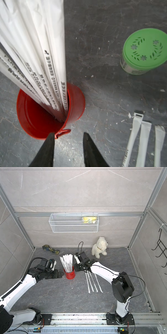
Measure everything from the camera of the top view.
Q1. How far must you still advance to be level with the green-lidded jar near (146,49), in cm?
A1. 10.4

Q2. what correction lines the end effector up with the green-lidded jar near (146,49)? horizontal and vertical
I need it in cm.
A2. right 12.9 and up 6.6

